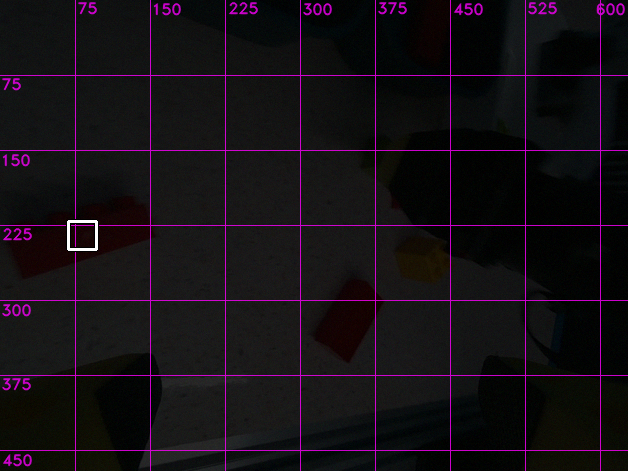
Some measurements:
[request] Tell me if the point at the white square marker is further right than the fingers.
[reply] No
